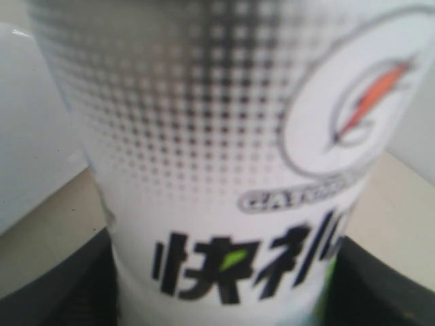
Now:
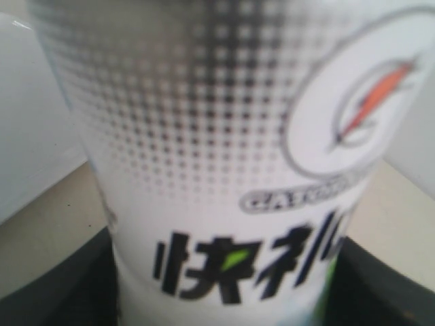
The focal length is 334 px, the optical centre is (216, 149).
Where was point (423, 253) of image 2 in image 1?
[431, 246]
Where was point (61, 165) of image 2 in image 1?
[64, 170]
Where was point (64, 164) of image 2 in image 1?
[67, 170]
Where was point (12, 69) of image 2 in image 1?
[13, 78]
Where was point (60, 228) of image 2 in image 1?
[65, 233]
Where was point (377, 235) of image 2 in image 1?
[384, 229]
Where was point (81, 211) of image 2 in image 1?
[85, 215]
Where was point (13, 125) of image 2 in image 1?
[16, 133]
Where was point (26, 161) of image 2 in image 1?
[30, 168]
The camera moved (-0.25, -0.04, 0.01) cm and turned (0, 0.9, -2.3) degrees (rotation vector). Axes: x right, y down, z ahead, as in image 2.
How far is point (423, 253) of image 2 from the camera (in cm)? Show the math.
In image 1: (431, 246)
Lens distortion: small
Without the rotation = (431, 246) rotated by (0, -0.9, 2.3) degrees = (420, 253)
Parallax in x = 420 − 423 = -3 px, too small to triangulate
Depth by eye ≈ 26.3 cm
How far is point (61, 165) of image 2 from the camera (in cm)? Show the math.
In image 1: (64, 170)
Lens distortion: small
Without the rotation = (64, 170) rotated by (0, -0.9, 2.3) degrees = (57, 164)
Parallax in x = 57 − 61 = -4 px, too small to triangulate
Depth by eye ≈ 20.1 cm
